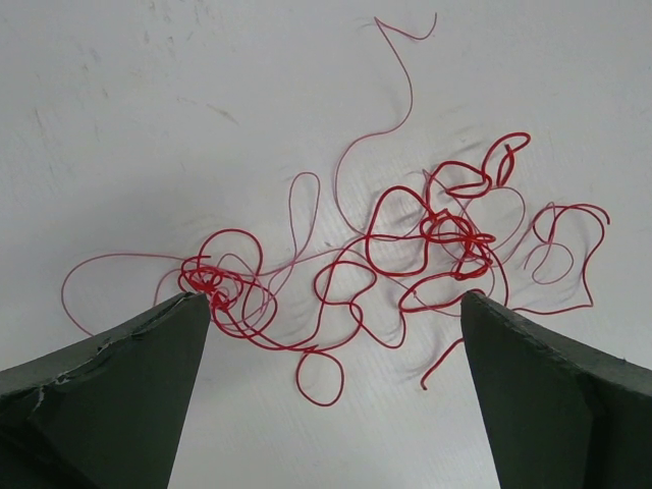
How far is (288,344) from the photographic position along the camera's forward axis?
32.4 centimetres

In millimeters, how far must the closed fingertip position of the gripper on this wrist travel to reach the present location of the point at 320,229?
180

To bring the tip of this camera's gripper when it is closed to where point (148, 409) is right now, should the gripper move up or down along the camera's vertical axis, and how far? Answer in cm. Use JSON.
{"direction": "down", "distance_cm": 1.9}

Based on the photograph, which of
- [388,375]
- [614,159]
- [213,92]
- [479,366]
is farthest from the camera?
[614,159]

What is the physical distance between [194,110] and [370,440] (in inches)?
10.82

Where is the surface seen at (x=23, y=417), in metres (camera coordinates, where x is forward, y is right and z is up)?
(0.064, -0.044, -0.025)

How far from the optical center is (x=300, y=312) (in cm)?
32.5

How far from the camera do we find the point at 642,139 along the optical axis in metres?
0.37

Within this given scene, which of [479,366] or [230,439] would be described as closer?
[479,366]

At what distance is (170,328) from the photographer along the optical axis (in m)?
0.12

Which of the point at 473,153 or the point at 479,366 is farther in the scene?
the point at 473,153

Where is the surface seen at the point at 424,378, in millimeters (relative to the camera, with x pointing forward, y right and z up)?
(336, 75, -103)

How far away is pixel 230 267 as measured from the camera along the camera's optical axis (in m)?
0.32

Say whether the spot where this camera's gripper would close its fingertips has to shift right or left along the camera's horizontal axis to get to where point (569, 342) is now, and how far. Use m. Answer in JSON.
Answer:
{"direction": "right", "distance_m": 0.052}

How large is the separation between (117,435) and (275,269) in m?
0.23

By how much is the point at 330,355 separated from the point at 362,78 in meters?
0.21

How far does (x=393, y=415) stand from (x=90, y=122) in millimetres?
302

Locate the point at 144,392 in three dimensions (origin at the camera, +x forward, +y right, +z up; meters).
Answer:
(0.102, -0.042, -0.034)

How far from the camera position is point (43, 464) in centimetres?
6.8

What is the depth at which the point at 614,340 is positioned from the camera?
36.6 centimetres

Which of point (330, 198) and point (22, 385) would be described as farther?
point (330, 198)

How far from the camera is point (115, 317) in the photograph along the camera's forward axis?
1.005ft

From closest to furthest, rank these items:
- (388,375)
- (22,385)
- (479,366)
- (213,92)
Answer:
(22,385), (479,366), (213,92), (388,375)

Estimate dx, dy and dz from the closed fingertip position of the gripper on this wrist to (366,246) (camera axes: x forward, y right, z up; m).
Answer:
(0.178, 0.027, 0.019)

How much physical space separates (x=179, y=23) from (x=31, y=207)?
160mm

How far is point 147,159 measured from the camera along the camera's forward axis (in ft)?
1.01

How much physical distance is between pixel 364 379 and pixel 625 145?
0.29 m
